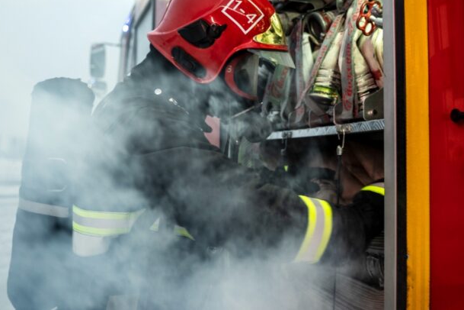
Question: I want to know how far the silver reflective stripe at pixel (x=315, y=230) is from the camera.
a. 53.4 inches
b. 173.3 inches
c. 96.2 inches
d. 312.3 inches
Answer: a

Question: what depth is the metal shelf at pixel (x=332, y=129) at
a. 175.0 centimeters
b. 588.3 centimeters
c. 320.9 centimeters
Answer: a

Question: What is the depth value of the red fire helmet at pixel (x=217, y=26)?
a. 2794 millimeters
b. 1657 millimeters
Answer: b

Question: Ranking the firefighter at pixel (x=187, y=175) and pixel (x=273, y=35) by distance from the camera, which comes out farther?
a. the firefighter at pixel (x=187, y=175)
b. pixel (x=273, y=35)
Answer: b

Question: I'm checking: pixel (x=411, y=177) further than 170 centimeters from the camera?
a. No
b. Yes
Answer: a

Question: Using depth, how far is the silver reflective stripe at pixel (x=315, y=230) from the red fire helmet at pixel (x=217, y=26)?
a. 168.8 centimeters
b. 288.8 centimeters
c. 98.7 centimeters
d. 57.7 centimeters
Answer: d

